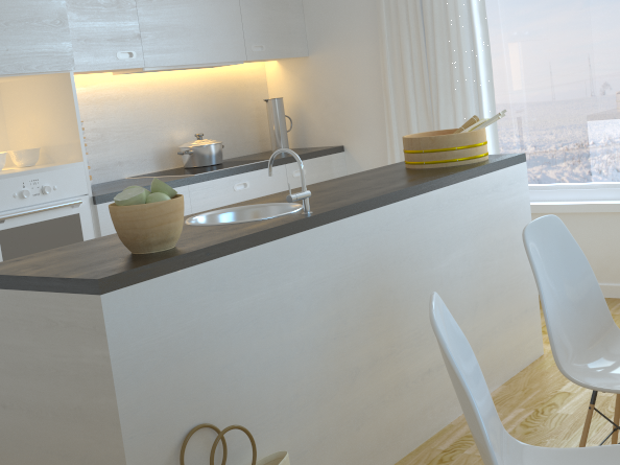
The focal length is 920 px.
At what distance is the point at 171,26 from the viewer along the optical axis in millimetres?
5154

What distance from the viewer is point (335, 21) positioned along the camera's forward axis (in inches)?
232

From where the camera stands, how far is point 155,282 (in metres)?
2.44

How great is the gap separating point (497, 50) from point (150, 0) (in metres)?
1.98

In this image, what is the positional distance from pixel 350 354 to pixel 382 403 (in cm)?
27

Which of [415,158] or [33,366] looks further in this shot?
[415,158]

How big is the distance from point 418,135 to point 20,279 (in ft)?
7.25

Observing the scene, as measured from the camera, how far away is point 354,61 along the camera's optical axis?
5857mm

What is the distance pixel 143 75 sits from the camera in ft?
18.1

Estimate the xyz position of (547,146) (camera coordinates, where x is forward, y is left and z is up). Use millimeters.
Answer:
(5241, -1374, 495)

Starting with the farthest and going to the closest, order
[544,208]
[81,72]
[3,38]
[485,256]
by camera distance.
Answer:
[544,208]
[81,72]
[3,38]
[485,256]

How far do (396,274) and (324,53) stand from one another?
9.83 ft

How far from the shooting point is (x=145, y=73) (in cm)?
552

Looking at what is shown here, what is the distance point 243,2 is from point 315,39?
24.4 inches

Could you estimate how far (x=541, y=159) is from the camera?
17.3ft

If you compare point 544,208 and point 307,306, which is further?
point 544,208

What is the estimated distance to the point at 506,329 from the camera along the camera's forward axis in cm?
398

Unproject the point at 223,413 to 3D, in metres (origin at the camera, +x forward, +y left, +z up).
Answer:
(2.64, 0.24, -0.50)

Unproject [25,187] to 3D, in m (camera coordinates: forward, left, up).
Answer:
(4.26, 1.26, 0.20)

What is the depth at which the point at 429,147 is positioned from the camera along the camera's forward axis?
394 cm

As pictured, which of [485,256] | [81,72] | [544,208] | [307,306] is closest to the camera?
[307,306]

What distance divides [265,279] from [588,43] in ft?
9.84

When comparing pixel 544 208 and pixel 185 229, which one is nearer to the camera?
pixel 185 229
